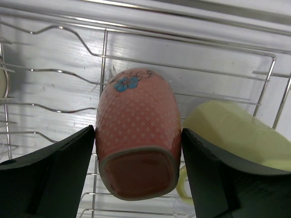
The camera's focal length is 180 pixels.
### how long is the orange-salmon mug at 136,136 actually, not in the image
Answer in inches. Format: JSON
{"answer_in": 4.1}

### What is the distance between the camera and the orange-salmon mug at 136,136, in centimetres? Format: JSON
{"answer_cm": 11.0}

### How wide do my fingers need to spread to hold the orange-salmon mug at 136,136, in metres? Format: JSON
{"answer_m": 0.061}

